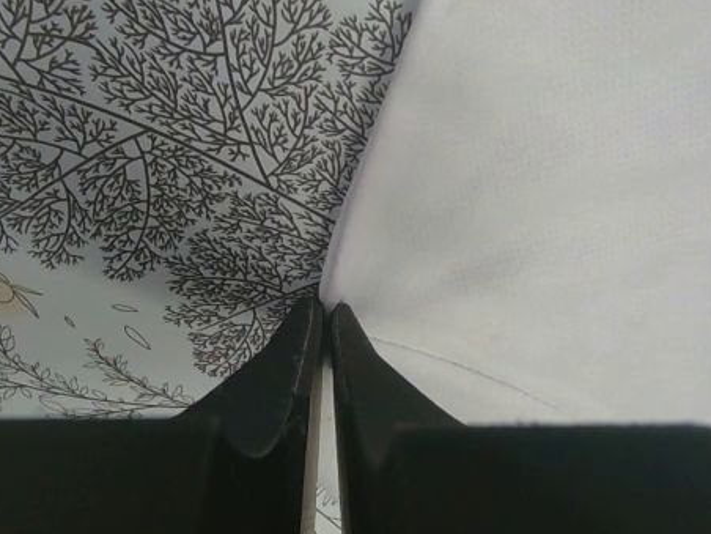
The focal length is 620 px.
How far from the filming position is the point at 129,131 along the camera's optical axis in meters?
0.118

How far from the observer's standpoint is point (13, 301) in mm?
141

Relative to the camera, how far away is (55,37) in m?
0.105

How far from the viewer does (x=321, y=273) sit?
5.66 inches

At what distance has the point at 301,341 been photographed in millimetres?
114

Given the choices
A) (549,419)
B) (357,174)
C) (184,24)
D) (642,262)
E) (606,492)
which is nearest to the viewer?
(606,492)

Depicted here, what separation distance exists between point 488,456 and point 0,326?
14.5 centimetres

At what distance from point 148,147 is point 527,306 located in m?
0.097

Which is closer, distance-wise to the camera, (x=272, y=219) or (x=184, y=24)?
(x=184, y=24)

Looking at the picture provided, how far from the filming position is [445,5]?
109 mm

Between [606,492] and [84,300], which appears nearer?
[606,492]

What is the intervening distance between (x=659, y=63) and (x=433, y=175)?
1.90 inches

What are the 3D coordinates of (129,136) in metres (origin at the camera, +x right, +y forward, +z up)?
(-0.044, 0.118, 0.026)

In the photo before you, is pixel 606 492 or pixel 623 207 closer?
pixel 606 492

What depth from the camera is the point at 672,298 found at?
159 mm

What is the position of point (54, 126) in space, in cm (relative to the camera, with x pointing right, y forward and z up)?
(-5.8, 11.5, 2.7)

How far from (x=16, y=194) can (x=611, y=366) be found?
6.04 inches

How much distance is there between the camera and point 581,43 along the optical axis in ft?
0.379

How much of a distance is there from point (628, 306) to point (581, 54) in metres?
0.071

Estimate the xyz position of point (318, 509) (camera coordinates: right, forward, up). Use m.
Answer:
(-0.006, 0.100, -0.039)

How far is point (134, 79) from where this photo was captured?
0.366ft

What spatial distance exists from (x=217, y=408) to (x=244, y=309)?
6.7 centimetres

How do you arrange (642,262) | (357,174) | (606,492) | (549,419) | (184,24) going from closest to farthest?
(606,492), (184,24), (357,174), (642,262), (549,419)
